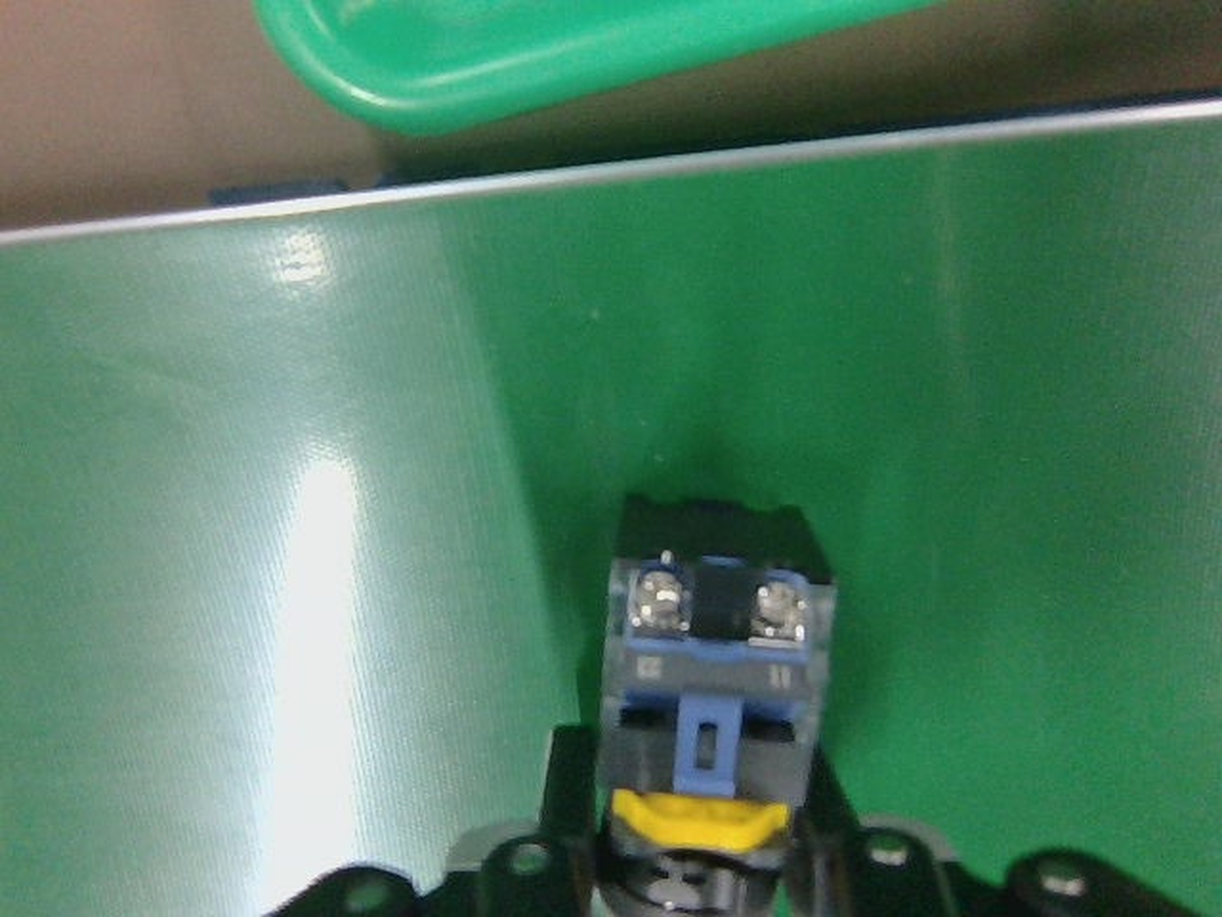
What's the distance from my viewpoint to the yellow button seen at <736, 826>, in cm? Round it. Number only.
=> 12
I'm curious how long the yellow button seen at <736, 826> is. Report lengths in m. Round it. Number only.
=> 0.02
